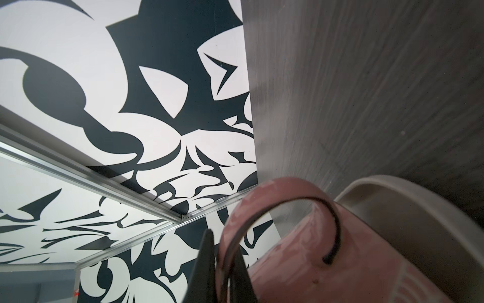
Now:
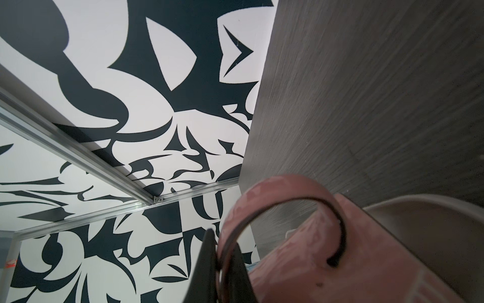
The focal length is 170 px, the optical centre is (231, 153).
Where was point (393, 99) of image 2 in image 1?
[333, 92]
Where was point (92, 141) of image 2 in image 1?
[119, 174]
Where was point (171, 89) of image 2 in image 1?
[173, 117]
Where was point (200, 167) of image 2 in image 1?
[218, 181]
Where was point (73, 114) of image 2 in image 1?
[100, 155]
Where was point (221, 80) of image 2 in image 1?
[215, 99]
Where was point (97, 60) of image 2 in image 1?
[109, 109]
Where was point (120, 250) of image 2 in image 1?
[159, 269]
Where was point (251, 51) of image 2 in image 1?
[235, 67]
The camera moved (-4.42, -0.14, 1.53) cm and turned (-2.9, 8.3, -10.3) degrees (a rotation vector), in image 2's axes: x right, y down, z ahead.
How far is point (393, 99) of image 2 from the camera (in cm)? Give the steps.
In image 1: (333, 92)
Lens distortion: small
Without the rotation = (333, 92) rotated by (2.9, -8.3, 10.3) degrees = (313, 103)
Shift in x = 313 - 393 = -80 px
Pixels from centre = 313 - 231 = 82 px
Depth = (focal length · move right - pixels from centre · move ahead) / shift = (170 · (-4.42) - 82 · 1.53) / (-80) = (-751.4 - 125.46) / (-80) = -876.86 / (-80) = 11.0 cm
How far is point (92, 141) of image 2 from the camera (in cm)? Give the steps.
In image 1: (119, 174)
Lens distortion: small
Without the rotation = (119, 174) rotated by (2.9, -8.3, 10.3) degrees = (79, 142)
Shift in x = 79 - 92 = -13 px
Pixels from centre = 79 - 231 = -152 px
Depth = (focal length · move right - pixels from centre · move ahead) / shift = (170 · (-4.42) - (-152) · 1.53) / (-13) = (-751.4 - (-232.56)) / (-13) = -518.84 / (-13) = 39.9 cm
